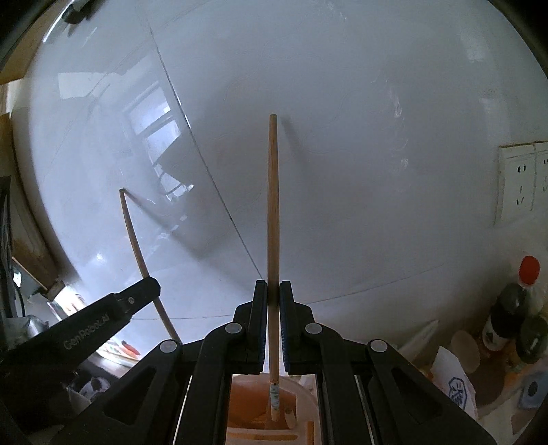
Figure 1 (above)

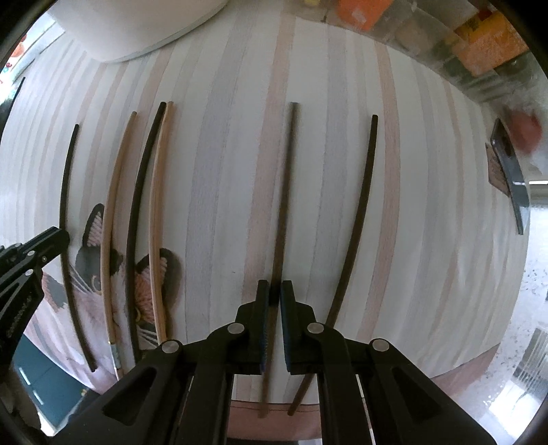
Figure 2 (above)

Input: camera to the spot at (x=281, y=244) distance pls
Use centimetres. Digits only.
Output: 11.9
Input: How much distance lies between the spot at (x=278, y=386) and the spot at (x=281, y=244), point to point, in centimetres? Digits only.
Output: 10.9
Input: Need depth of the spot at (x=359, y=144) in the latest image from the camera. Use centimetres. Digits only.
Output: 11.3
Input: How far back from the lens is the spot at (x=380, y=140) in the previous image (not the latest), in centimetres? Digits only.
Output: 14.6
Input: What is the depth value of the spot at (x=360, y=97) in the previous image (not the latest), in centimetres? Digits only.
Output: 13.3
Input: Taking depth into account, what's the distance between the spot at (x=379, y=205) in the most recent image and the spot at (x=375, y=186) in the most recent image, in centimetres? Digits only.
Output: 1.2
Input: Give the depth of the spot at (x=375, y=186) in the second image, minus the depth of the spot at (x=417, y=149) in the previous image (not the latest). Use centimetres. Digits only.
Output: -2.5
